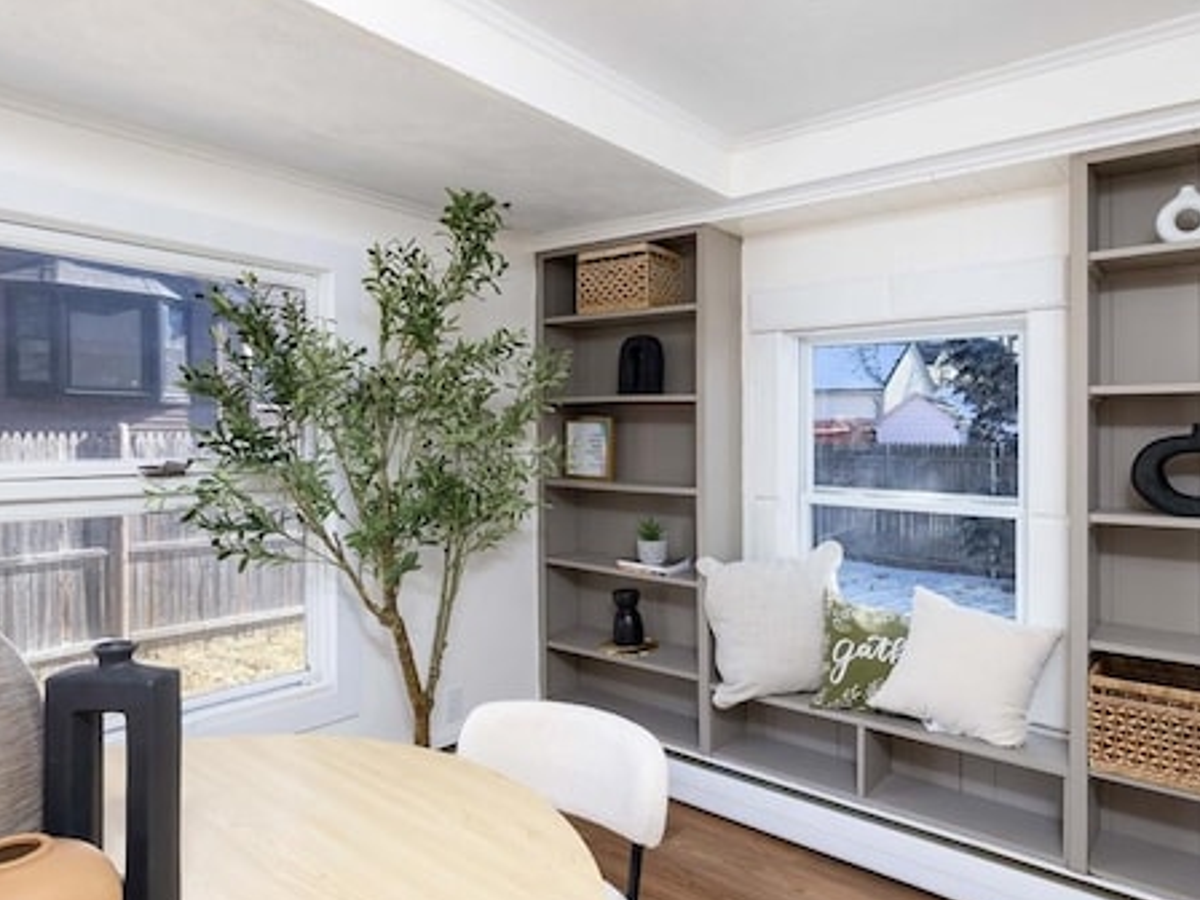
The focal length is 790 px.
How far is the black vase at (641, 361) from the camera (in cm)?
317.0
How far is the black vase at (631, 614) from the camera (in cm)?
314.8
